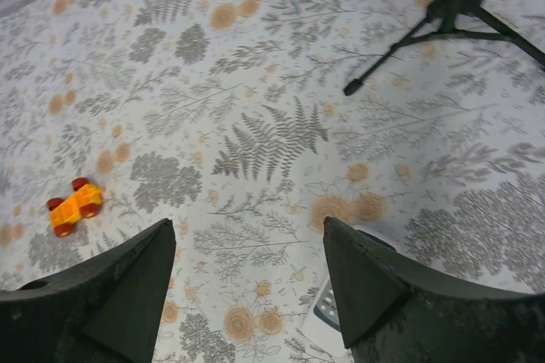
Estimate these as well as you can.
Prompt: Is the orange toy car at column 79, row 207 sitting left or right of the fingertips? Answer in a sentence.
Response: Measured against the claw, the orange toy car at column 79, row 207 lies left.

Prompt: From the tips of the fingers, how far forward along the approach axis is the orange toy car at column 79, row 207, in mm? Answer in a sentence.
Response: Along the tool axis, the orange toy car at column 79, row 207 sits beyond the tool tip by 212 mm.

